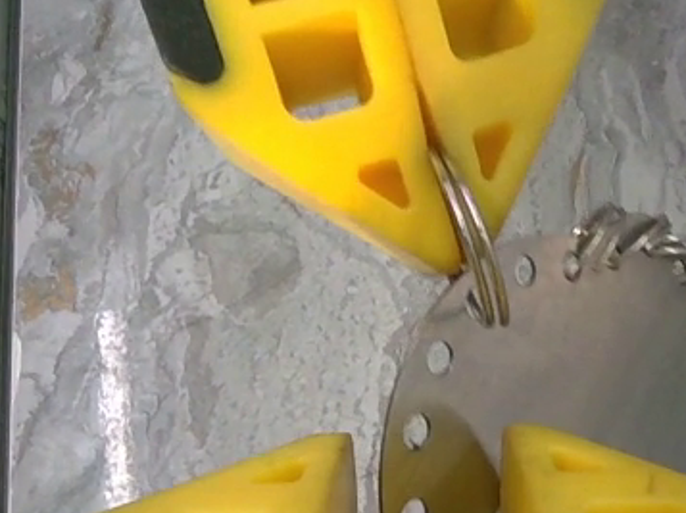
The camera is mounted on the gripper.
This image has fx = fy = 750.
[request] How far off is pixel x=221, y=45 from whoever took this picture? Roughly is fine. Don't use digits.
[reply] Eight centimetres.
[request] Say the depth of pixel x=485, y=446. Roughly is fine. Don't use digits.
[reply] Ten centimetres.
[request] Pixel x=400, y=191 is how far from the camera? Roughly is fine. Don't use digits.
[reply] Nine centimetres.
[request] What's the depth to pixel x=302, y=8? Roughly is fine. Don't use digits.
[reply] Eight centimetres.
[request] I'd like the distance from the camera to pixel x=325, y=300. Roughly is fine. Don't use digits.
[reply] Twenty-three centimetres.
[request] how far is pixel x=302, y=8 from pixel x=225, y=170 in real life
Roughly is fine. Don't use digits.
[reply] Eighteen centimetres.
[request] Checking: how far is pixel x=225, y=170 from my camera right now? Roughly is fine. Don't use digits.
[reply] Twenty-five centimetres.
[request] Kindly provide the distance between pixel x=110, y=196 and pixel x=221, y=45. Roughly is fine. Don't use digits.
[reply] Nineteen centimetres.
